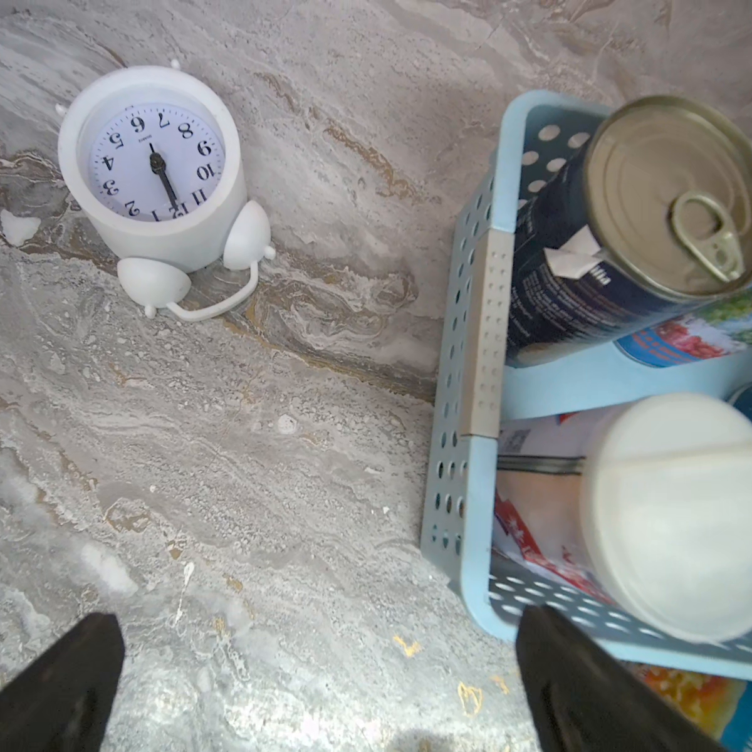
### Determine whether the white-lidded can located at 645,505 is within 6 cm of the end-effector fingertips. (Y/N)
N

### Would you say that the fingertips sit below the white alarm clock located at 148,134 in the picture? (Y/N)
Y

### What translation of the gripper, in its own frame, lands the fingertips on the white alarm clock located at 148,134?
8.8 cm left, 9.8 cm up, 18.7 cm forward

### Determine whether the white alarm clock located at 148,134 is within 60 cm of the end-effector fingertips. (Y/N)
Y

